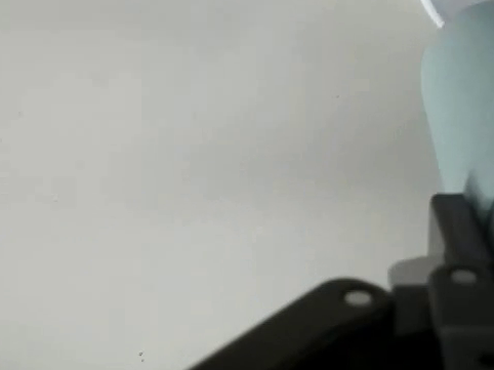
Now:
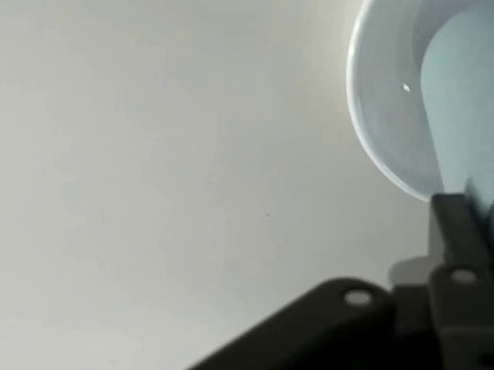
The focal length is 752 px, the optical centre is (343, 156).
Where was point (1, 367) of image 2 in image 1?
[116, 265]
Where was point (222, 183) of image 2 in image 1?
[298, 67]
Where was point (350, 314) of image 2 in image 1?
on the gripper
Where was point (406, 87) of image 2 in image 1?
out of view
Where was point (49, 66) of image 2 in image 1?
out of view
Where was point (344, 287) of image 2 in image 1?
on the gripper
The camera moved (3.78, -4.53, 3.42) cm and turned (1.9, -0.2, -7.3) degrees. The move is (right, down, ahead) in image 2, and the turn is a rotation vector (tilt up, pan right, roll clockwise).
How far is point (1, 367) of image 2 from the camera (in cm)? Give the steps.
In image 1: (116, 265)
Lens distortion: small
Without the rotation = (116, 265) rotated by (-1.9, 0.2, 7.3) degrees = (104, 261)
Parallax in y = 261 - 367 = -106 px
Pixels from centre = 261 - 156 = 105 px
Depth = (focal length * move down - pixels from centre * move ahead) / parallax = (752 * (-4.53) - 105 * 3.42) / (-106) = (-3406.56 - 359.1) / (-106) = -3765.66 / (-106) = 35.5 cm
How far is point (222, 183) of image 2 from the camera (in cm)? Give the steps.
In image 1: (298, 67)
Lens distortion: small
Without the rotation = (298, 67) rotated by (-1.9, 0.2, 7.3) degrees = (311, 87)
Parallax in y = 87 - 183 = -96 px
Pixels from centre = 87 - 156 = -69 px
Depth = (focal length * move down - pixels from centre * move ahead) / parallax = (752 * (-4.53) - (-69) * 3.42) / (-96) = (-3406.56 - (-235.98)) / (-96) = -3170.58 / (-96) = 33.0 cm
